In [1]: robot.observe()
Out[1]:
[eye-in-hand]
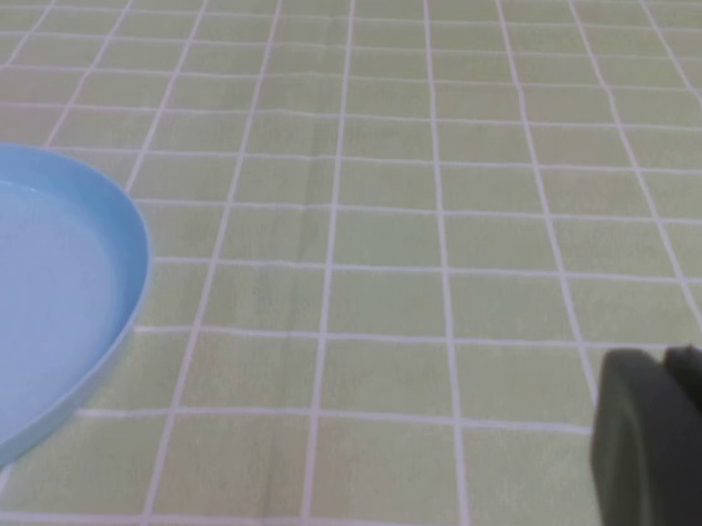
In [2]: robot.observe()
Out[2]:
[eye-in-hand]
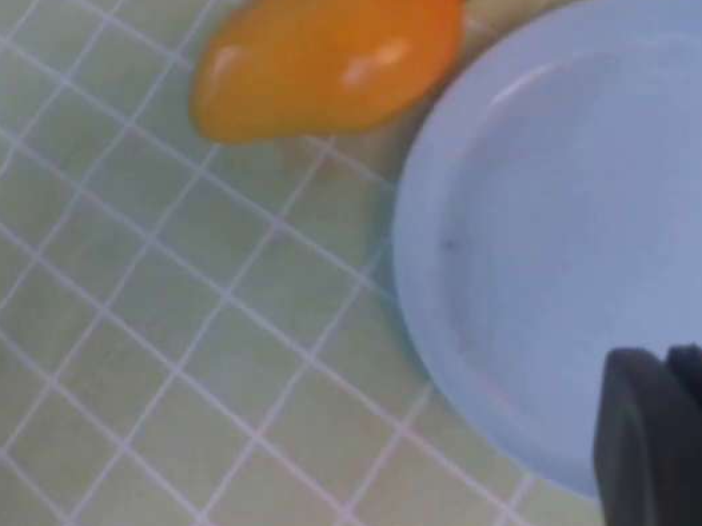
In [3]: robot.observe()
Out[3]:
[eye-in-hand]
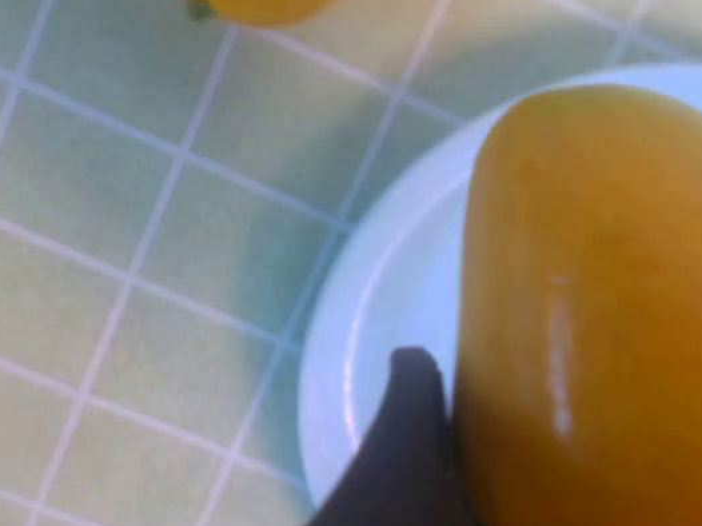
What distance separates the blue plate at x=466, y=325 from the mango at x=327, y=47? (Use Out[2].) 0.122 m
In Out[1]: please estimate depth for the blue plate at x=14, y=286 0.334 m
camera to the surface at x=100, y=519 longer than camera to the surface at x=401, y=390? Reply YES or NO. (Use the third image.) YES
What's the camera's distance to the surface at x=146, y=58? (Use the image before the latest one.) 0.417 m
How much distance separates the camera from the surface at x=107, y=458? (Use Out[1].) 0.275 m
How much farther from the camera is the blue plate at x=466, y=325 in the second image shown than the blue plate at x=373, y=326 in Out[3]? 0.083 m
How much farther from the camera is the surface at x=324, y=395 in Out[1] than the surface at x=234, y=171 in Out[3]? 0.062 m
